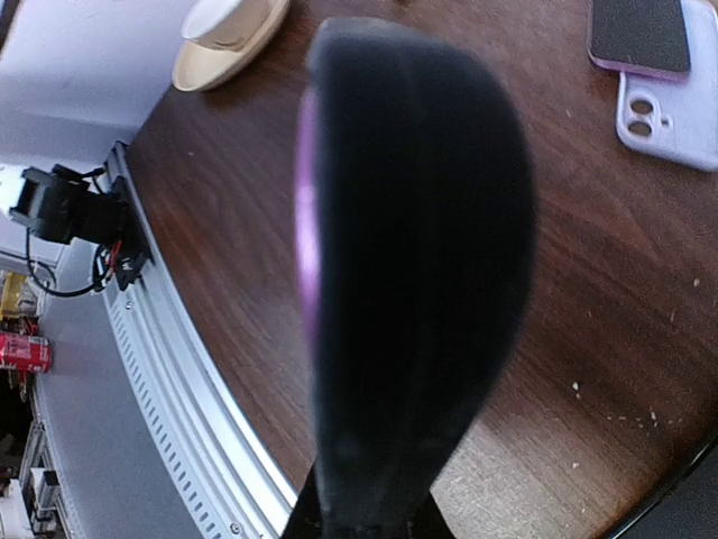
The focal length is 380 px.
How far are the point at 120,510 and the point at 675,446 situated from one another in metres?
0.544

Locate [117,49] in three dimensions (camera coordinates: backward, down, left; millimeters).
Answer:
(-443, -341, 389)

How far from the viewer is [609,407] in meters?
0.163

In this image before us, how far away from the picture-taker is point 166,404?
12.60 inches

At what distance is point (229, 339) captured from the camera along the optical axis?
0.978ft

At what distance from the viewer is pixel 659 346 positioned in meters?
0.157

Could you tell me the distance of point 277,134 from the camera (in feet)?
1.075

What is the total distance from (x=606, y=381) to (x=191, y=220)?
1.241ft

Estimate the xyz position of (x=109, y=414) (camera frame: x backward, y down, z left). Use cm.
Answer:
(-37.3, 18.3, 31.6)

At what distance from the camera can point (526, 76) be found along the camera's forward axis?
8.91 inches

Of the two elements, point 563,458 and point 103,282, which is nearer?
point 563,458

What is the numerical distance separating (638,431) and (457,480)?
0.347ft

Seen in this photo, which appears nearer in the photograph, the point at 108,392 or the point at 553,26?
the point at 553,26

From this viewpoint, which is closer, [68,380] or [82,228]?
[82,228]

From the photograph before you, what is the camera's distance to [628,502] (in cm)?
14.2

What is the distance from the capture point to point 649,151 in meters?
0.175

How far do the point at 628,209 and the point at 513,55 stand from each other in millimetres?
140

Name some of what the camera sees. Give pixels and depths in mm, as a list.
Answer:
- metal rail (168, 381): 324 mm
